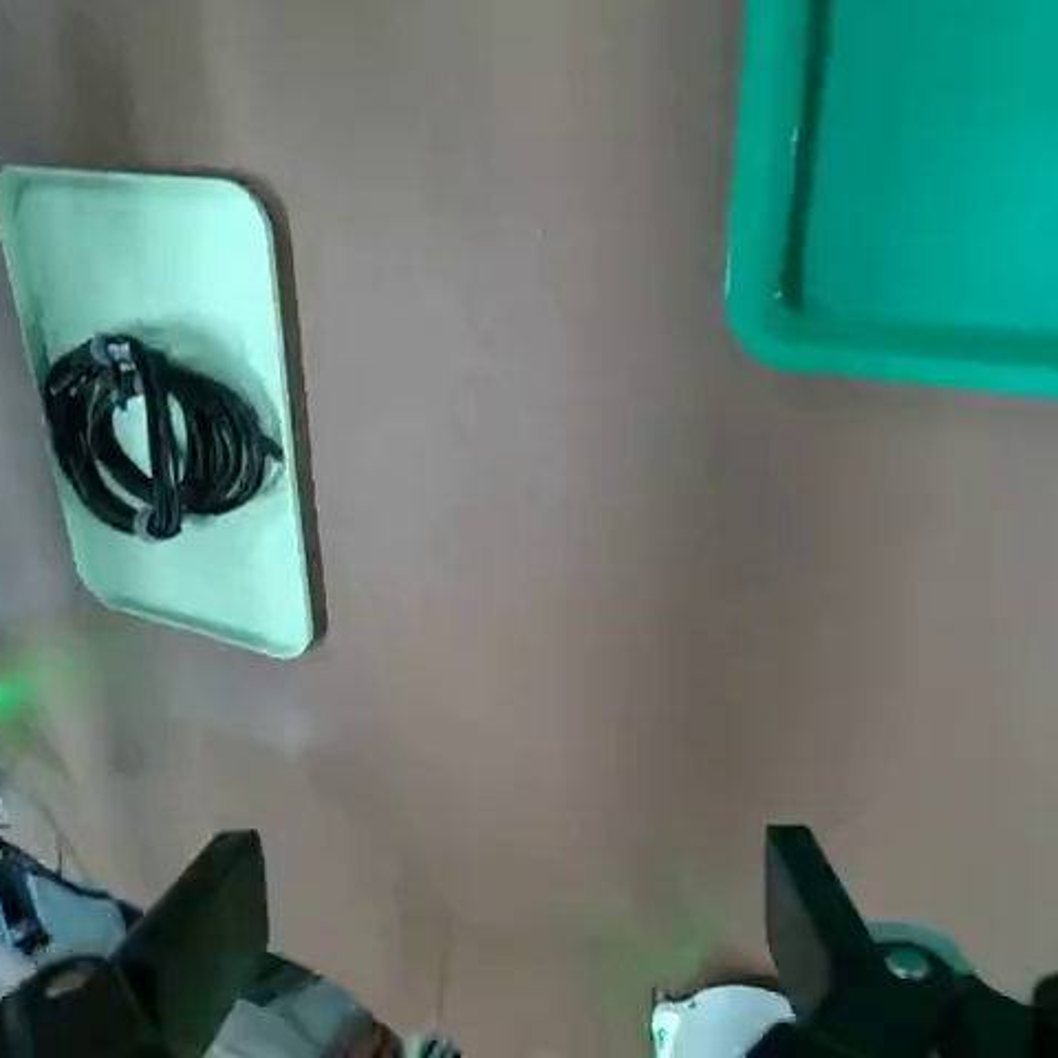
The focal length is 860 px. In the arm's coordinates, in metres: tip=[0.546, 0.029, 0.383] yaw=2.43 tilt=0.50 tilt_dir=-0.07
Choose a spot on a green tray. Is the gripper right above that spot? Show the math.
Green tray: at (1010, 197)
Spot straight below the gripper: (827, 383)
Gap right in the image ≈ 0.075 m
Gap up in the image ≈ 0.097 m
Image right, in the arm's axes = (cos(yaw), sin(yaw)) = (cos(2.43), sin(2.43)) = (-0.757, 0.653)
Image up, in the arm's axes = (-sin(yaw), cos(yaw)) = (-0.653, -0.757)
Move = gap right × image right + gap up × image up = 0.075 × (-0.757, 0.653) + 0.097 × (-0.653, -0.757) = (-0.120, -0.024) m
Goal = tip + move = (0.546, 0.029) + (-0.120, -0.024) = (0.426, 0.005) m
Length of the move = √((-0.120)² + (-0.024)²) = 0.122 m
Lined up (within 0.02 m)? 0.122 ≥ 0.02, so no
